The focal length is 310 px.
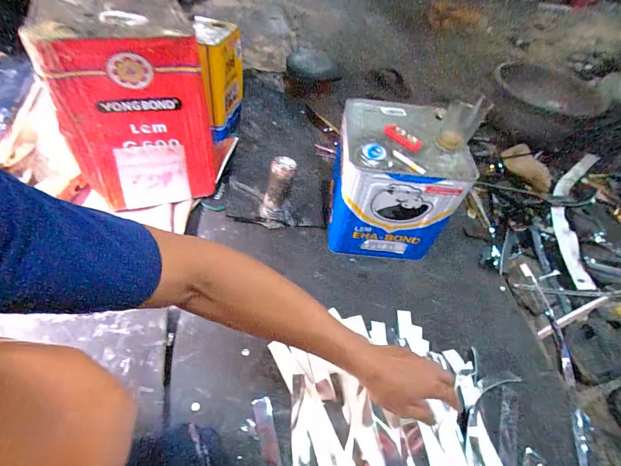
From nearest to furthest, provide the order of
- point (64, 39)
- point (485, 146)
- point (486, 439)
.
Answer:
point (64, 39)
point (486, 439)
point (485, 146)

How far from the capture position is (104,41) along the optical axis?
0.465m

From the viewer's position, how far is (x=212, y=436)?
0.504 m

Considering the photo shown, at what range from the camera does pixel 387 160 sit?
54.1 centimetres

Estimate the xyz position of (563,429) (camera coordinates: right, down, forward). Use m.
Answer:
(0.431, 0.335, 0.530)

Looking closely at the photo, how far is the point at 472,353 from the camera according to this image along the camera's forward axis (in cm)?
60.3

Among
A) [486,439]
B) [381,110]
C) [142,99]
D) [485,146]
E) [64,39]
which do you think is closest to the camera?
[64,39]

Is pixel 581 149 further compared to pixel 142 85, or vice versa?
pixel 581 149

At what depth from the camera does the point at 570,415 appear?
1.774 feet

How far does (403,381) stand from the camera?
37.3cm

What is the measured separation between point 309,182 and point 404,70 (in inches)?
31.08

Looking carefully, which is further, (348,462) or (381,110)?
(381,110)

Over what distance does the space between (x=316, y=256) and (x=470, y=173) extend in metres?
0.358

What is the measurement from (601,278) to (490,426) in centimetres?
49.7

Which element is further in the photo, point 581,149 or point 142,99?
point 581,149

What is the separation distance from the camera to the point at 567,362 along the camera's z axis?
0.616 metres

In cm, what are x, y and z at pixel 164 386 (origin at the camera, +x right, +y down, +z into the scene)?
(-24.7, 26.0, 52.7)

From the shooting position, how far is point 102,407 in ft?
0.603

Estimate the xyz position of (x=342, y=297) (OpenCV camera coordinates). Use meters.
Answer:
(0.067, 0.137, 0.663)

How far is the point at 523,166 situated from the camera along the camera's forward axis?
0.953 metres

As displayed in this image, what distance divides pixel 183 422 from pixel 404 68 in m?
1.264

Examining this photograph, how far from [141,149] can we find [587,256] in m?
1.079

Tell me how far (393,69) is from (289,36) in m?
0.668
